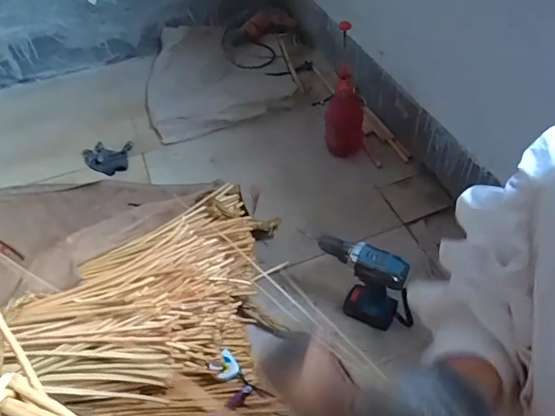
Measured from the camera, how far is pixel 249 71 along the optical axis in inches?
71.66

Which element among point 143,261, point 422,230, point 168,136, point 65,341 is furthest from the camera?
point 168,136

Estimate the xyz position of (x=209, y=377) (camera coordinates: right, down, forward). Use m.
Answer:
(-0.132, 0.331, 0.884)

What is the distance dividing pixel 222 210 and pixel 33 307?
1.433 ft

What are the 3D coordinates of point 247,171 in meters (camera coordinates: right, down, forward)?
(-0.098, -0.124, 1.502)

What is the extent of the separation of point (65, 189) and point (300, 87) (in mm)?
889

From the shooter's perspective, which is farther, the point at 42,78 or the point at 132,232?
the point at 42,78

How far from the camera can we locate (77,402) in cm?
84.0

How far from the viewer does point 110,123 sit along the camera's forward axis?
164.0 cm

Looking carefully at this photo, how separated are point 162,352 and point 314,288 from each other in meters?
0.42

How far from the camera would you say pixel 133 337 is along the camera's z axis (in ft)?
2.60

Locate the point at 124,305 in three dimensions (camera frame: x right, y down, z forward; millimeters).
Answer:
(-264, 169, 790)

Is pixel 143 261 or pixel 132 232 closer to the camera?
pixel 143 261

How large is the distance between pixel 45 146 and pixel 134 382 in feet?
3.70

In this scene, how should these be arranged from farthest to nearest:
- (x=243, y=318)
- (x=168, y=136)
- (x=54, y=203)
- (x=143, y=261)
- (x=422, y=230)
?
(x=168, y=136) > (x=54, y=203) > (x=422, y=230) > (x=243, y=318) > (x=143, y=261)

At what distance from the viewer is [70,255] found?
1.04 m

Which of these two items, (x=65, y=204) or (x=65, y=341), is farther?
(x=65, y=204)

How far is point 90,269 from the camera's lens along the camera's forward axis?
1.02 m

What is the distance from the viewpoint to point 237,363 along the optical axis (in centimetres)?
89.9

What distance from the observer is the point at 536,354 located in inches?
10.94

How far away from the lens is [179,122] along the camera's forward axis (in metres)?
1.57

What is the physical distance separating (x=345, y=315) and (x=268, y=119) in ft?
2.61

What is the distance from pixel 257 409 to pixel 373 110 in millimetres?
985
